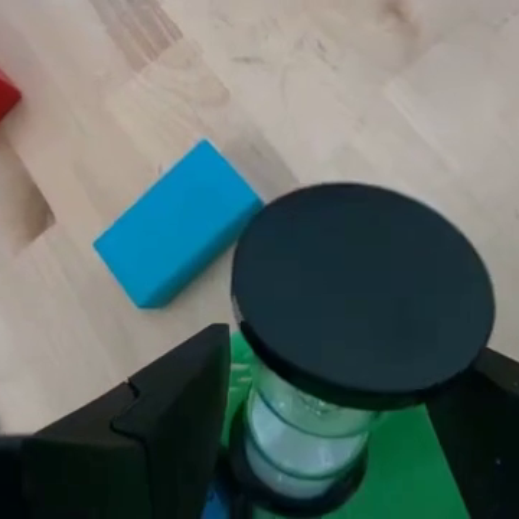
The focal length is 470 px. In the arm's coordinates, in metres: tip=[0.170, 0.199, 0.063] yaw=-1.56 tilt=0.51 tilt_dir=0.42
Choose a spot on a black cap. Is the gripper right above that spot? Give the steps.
Black cap: at (364, 289)
Going straight down, the gripper lands at: (322, 340)
Offset right in the image ≈ 0.011 m
Offset up in the image ≈ 0.011 m
Image right, in the arm's axes = (cos(yaw), sin(yaw)) = (cos(-1.56), sin(-1.56)) = (0.011, -1.000)
Image up, in the arm's axes = (-sin(yaw), cos(yaw)) = (1.000, 0.011)
Move = offset right · image right + offset up · image up = 0.011 · (0.011, -1.000) + 0.011 · (1.000, 0.011) = (0.011, -0.011) m
Target = tip + move = (0.170, 0.199) + (0.011, -0.011) = (0.181, 0.188) m
Distance to move = √(0.011² + (-0.011)²) = 0.016 m
Lined up (within 0.02 m)? 0.016 < 0.02, so yes
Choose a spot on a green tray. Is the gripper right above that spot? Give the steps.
Green tray: at (408, 489)
Going straight down, the gripper lands at: (322, 340)
Offset right in the image ≈ 0.022 m
Offset up in the image ≈ -0.057 m
Image right, in the arm's axes = (cos(yaw), sin(yaw)) = (cos(-1.56), sin(-1.56)) = (0.011, -1.000)
Image up, in the arm's axes = (-sin(yaw), cos(yaw)) = (1.000, 0.011)
Move = offset right · image right + offset up · image up = 0.022 · (0.011, -1.000) + (-0.057) · (1.000, 0.011) = (-0.057, -0.023) m
Target = tip + move = (0.170, 0.199) + (-0.057, -0.023) = (0.113, 0.176) m
Distance to move = √((-0.057)² + (-0.023)²) = 0.061 m
Lined up (within 0.02 m)? 0.061 ≥ 0.02, so no
